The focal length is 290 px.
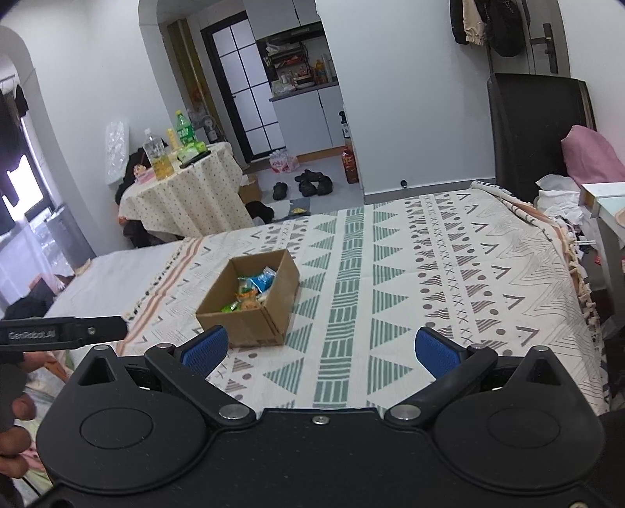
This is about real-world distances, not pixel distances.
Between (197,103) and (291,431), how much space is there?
149.88 inches

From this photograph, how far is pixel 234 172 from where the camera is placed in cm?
126.8

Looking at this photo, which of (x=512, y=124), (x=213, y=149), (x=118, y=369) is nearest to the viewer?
(x=118, y=369)

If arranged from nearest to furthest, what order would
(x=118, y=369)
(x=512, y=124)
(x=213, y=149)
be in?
(x=118, y=369), (x=512, y=124), (x=213, y=149)

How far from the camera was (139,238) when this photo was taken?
1.515 meters

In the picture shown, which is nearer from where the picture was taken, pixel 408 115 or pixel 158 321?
pixel 158 321

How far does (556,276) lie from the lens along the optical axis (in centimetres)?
41.0

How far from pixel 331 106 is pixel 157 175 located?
6.859 feet

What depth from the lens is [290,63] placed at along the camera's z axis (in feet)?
8.831

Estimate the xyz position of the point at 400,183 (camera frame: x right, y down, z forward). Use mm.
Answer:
(517, -466, 1789)

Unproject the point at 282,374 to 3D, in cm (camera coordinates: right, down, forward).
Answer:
(-6.6, 20.4, 46.9)

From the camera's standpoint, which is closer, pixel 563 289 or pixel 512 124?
pixel 563 289

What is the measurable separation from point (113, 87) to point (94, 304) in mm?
1632

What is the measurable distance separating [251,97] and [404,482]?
3704 mm

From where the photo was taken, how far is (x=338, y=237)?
790 mm

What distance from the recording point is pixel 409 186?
1787 mm

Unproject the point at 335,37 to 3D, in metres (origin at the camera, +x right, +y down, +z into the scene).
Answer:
(0.081, -1.212, 1.284)

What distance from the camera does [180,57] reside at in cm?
261.0

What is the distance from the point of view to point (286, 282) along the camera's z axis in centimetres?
57.9

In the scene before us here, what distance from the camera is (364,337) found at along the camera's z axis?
1.609 ft

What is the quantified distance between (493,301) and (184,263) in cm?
91.4

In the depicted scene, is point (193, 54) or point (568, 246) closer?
point (568, 246)

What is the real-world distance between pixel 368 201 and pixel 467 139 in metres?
0.778
